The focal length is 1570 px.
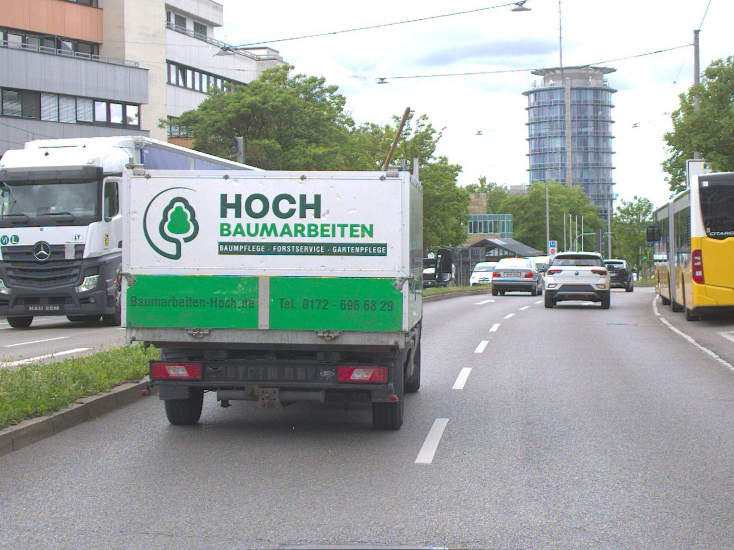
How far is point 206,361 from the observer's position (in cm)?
1174

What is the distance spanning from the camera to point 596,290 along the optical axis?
4194 centimetres

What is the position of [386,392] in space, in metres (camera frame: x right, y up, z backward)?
(0.14, -0.86, -11.62)

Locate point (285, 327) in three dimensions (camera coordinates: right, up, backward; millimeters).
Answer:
(-583, -376, -11240)

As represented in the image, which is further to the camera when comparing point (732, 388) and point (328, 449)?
point (732, 388)

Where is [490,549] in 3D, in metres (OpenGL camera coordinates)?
(0.64, -1.42, -8.19)

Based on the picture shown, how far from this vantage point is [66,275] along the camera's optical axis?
32126mm

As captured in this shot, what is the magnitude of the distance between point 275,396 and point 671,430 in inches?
154

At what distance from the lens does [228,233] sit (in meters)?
11.3

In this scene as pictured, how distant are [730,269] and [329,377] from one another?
2108cm

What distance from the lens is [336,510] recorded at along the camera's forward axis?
926 centimetres

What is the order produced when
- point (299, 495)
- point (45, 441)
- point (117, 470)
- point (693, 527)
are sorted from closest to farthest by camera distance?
point (693, 527) < point (299, 495) < point (117, 470) < point (45, 441)

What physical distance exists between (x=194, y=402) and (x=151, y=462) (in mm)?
1274

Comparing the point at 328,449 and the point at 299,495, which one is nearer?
the point at 299,495

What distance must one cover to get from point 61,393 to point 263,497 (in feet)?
13.5

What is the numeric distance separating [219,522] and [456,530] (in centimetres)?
134

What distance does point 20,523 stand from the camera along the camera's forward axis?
345 inches

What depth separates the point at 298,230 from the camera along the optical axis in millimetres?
11233

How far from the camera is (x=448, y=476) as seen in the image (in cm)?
1057

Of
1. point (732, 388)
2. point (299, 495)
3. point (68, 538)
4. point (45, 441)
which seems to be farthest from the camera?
point (732, 388)

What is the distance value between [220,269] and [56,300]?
70.6ft

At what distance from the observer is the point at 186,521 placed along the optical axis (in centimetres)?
878

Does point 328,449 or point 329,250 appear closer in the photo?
point 329,250
